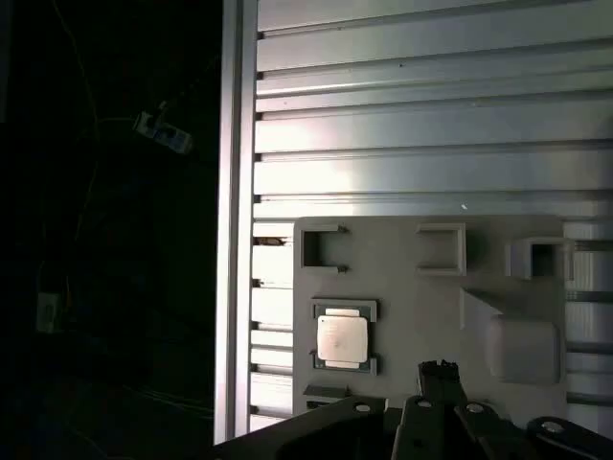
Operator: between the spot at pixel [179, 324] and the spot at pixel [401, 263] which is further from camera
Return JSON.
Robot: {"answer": "spot at pixel [179, 324]"}
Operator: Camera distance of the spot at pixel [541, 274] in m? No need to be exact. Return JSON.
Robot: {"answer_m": 0.29}
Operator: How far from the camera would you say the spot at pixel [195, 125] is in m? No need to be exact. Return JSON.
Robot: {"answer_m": 1.24}
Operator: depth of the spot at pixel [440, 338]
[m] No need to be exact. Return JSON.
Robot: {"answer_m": 0.31}
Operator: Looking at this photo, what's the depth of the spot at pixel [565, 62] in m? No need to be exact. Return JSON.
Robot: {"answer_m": 0.30}
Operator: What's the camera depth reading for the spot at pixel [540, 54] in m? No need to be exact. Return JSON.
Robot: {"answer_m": 0.30}
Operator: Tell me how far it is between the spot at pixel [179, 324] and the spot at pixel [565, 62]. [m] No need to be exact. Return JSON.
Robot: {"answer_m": 1.19}
